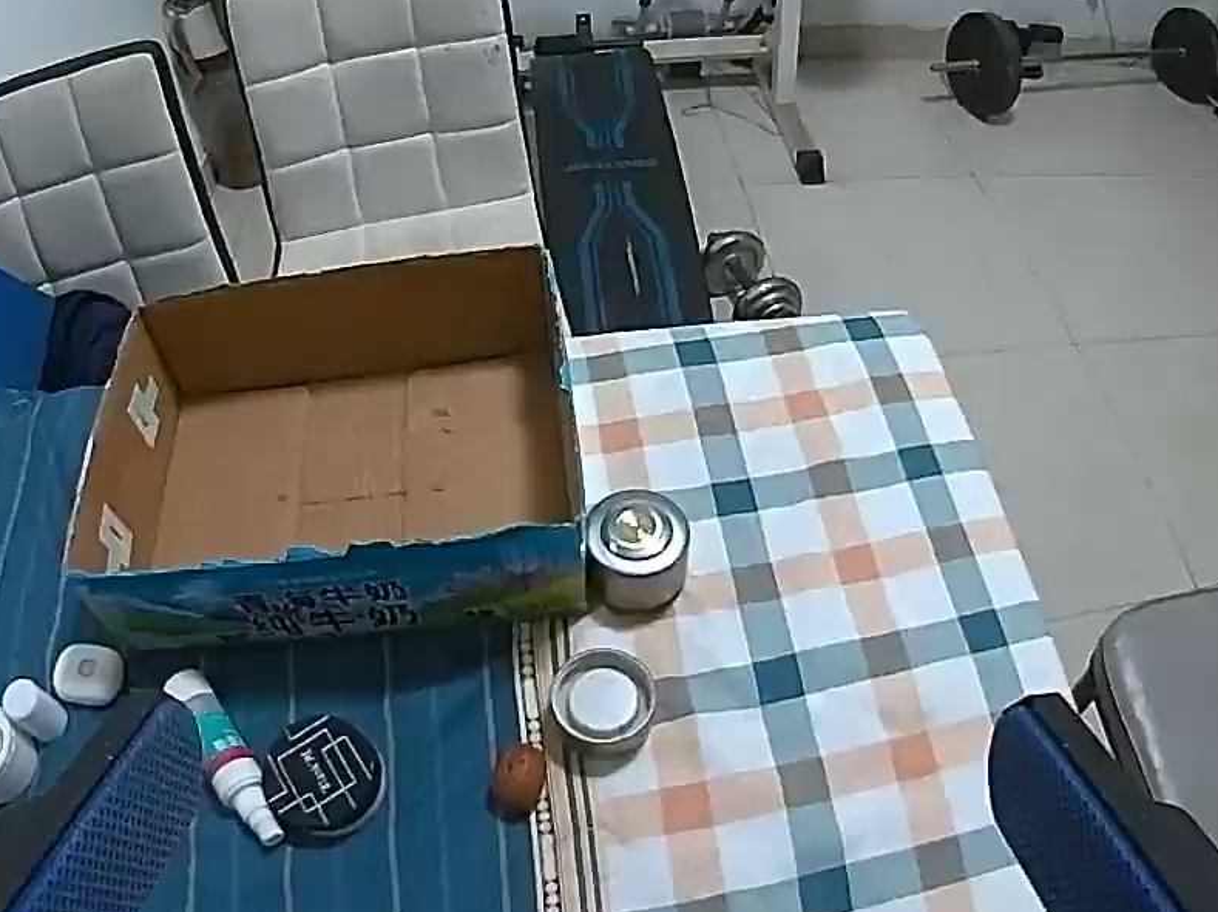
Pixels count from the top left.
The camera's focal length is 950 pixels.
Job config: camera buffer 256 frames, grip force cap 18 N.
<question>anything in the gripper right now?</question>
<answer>No, the two blue pads are apart with nothing held between them.</answer>
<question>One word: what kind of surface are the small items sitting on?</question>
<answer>Tablecloth</answer>
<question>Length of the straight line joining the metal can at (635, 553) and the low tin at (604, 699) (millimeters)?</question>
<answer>Roughly 97 millimetres in a straight line.</answer>
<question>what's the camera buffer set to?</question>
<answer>256 frames</answer>
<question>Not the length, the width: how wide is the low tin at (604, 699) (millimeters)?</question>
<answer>Maybe 66 millimetres.</answer>
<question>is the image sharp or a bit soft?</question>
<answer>It's a bit soft and grainy, but the main objects are still clear.</answer>
